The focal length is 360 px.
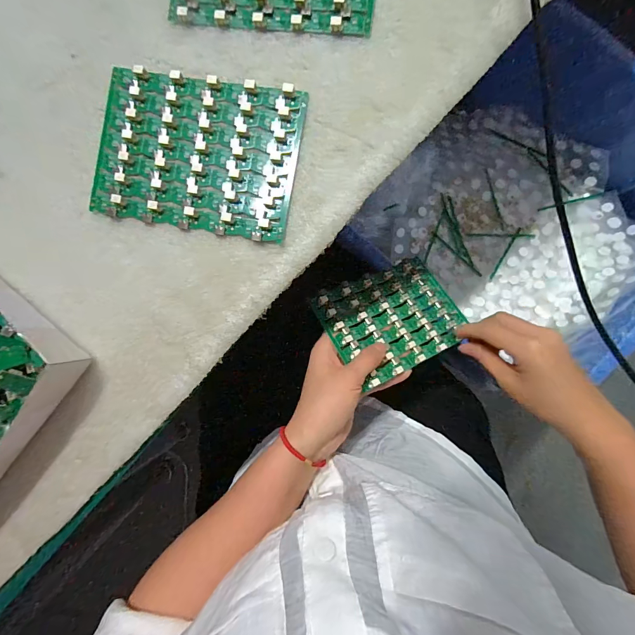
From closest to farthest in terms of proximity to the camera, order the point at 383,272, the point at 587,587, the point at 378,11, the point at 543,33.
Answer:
the point at 587,587, the point at 378,11, the point at 383,272, the point at 543,33

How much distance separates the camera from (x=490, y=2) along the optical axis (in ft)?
0.851

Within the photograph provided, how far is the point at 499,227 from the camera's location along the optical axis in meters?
0.621

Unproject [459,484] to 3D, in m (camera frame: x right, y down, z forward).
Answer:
(0.137, 0.161, 0.343)

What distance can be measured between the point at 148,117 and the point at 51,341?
189 mm

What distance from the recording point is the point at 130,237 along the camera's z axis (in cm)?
28.9

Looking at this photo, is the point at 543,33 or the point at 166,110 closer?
the point at 166,110

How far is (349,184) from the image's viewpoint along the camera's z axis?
0.891 ft

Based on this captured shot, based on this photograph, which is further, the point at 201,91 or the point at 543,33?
the point at 543,33

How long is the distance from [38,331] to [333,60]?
11.90 inches

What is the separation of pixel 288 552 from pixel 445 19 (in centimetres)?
39.9

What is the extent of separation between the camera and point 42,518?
0.978 feet

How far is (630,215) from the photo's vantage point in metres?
0.574

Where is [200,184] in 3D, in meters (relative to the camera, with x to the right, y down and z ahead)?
(-0.091, -0.104, 0.278)

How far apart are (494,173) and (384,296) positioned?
399mm

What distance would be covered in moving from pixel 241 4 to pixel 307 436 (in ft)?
1.143

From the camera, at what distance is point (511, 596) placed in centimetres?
19.5

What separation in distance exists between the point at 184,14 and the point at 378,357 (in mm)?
327

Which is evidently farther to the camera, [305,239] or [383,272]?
[383,272]

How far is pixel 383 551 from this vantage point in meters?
0.227

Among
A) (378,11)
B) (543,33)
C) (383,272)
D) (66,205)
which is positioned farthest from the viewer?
(543,33)

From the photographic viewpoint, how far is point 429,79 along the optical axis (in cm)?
26.6

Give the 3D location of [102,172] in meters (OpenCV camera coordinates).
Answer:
(-0.172, -0.116, 0.284)
